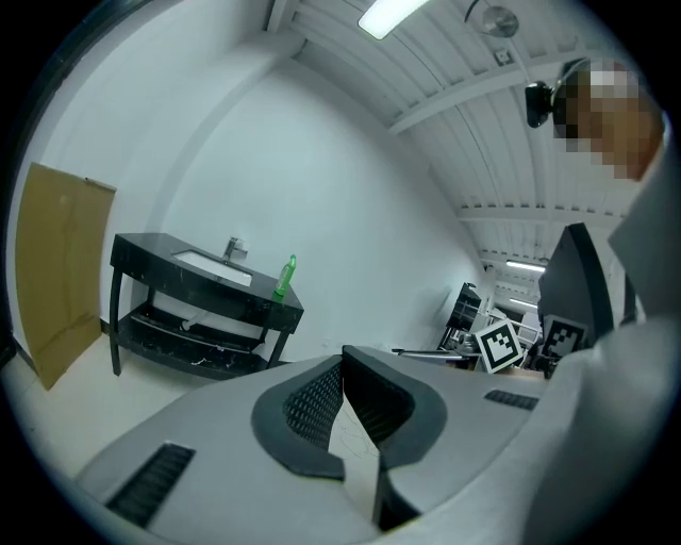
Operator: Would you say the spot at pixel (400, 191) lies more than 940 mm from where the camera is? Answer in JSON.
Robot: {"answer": true}
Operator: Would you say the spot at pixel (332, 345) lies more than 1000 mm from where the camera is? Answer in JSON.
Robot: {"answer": true}
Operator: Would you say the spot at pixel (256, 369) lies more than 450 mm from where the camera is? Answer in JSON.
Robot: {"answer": true}
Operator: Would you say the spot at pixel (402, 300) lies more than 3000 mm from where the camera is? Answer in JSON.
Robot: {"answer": false}
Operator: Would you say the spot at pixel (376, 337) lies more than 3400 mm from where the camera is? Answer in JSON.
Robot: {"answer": false}
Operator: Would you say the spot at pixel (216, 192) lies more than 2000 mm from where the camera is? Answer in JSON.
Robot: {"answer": false}
